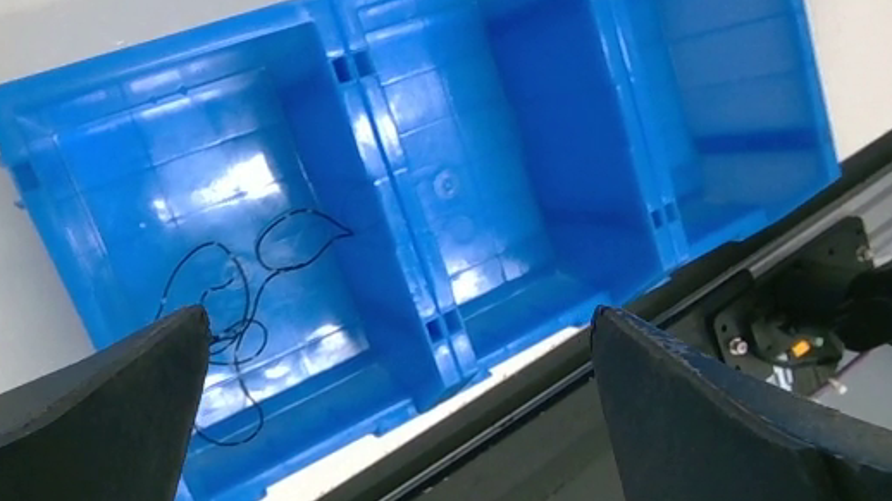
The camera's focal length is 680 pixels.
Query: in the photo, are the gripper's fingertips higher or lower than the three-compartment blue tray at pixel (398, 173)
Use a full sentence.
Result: In the photo, the gripper's fingertips appear lower than the three-compartment blue tray at pixel (398, 173).
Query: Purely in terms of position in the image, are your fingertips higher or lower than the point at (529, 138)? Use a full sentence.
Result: The fingertips are lower in the image.
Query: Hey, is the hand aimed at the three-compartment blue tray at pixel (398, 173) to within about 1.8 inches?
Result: nope
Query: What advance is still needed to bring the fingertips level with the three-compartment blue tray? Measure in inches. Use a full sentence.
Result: The axial distance from the jaws to the three-compartment blue tray is 6.0 inches.
